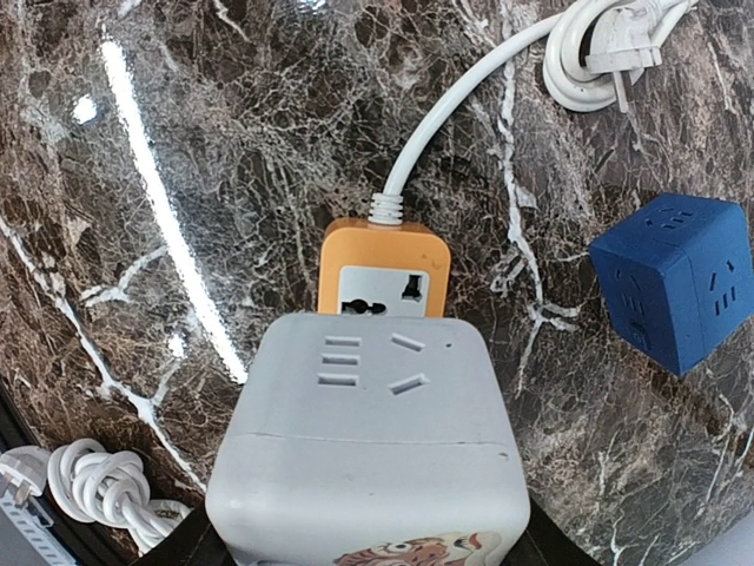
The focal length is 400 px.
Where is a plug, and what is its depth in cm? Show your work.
Pixel: (378, 270)
Edge pixels: (321, 265), (449, 271)
Apparent span = √((449 - 321)² + (271 - 265)²) = 128 px
Actual span ≈ 4.8 cm
Depth = focal length · actual span / apparent span = 400 · 4.8 / 128 = 15.0 cm
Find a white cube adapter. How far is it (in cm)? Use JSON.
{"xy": [368, 453], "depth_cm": 6.2}
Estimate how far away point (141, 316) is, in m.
0.183
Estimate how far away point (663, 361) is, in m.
0.149
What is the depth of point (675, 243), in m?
0.129
